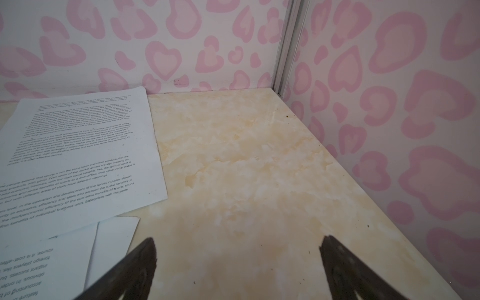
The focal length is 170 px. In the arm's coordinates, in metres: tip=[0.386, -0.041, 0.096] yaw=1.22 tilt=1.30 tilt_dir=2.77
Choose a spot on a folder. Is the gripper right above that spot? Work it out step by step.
Folder: pixel (77, 155)
Going straight down, the gripper lands at: (230, 285)
Error right in the image ≈ -0.221 m
Error up in the image ≈ 0.139 m
Image right, in the arm's axes = (cos(yaw), sin(yaw)) = (cos(1.22), sin(1.22)) = (0.344, 0.939)
Image up, in the arm's axes = (-sin(yaw), cos(yaw)) = (-0.939, 0.344)
Move = error right × image right + error up × image up = -0.221 × (0.344, 0.939) + 0.139 × (-0.939, 0.344) = (-0.207, -0.160) m
Target = tip + move = (0.386, -0.041) + (-0.207, -0.160) = (0.179, -0.201) m
Length of the move = √((-0.207)² + (-0.160)²) = 0.262 m
Lined up (within 0.02 m)? 0.262 ≥ 0.02, so no
